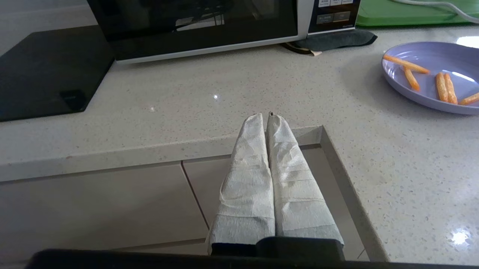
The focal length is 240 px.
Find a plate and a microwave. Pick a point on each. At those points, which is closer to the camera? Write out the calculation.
Plate: at (449, 58), depth ≈ 39.9 cm
Microwave: at (155, 30), depth ≈ 44.5 cm
Depths: 39.9 < 44.5
Closer: plate
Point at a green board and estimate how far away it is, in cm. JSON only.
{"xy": [381, 12], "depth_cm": 51.5}
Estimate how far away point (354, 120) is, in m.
0.327
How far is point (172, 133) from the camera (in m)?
0.353
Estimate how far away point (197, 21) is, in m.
0.445
